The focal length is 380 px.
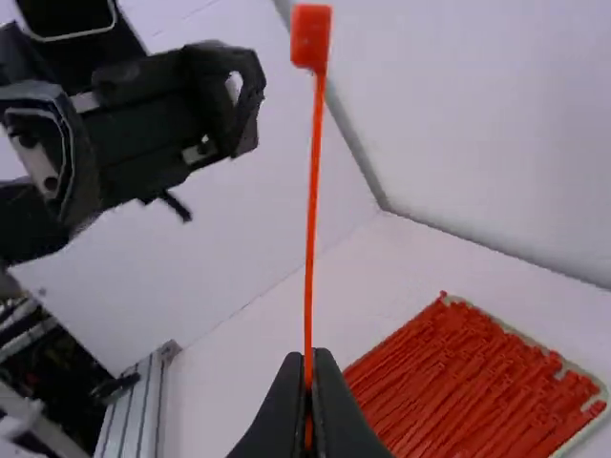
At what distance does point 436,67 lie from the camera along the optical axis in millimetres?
551

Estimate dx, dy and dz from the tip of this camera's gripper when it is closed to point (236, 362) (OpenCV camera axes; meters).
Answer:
(-0.142, 0.224, 0.656)

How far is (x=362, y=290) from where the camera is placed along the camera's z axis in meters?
0.74

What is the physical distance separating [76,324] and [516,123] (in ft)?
3.01

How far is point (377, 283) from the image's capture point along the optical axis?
735 millimetres

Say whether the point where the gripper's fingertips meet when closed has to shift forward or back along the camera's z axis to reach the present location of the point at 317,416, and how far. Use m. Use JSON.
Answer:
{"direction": "back", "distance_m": 0.031}

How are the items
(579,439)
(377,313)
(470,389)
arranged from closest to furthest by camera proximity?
(579,439) < (470,389) < (377,313)

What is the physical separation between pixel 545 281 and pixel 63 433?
1299 millimetres

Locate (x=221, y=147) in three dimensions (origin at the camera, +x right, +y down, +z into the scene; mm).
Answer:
(-52, -52, 228)

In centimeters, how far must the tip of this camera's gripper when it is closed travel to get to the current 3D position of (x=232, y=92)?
16.9

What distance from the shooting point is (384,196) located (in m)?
0.99

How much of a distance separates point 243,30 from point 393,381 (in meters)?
0.74

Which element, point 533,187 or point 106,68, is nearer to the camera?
point 106,68

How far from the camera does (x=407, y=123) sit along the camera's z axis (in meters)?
0.70

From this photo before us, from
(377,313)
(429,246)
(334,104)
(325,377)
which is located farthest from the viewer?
(334,104)

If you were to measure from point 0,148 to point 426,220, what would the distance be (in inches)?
34.45

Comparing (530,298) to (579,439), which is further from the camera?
(530,298)

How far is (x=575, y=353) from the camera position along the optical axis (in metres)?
0.43

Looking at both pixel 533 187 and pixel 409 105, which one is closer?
pixel 533 187

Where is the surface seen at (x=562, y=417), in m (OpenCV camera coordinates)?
(0.255, 0.184, 0.370)

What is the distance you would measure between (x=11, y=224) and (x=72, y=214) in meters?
0.13

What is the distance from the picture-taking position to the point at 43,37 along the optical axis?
184mm

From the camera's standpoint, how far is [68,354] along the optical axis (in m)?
1.65

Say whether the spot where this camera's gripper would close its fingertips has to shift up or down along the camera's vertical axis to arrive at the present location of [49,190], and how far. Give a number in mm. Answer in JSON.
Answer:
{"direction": "up", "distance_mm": 55}

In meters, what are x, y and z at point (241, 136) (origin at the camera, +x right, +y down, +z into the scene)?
(-0.035, -0.051, 0.197)

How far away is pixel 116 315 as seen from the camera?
2.761ft
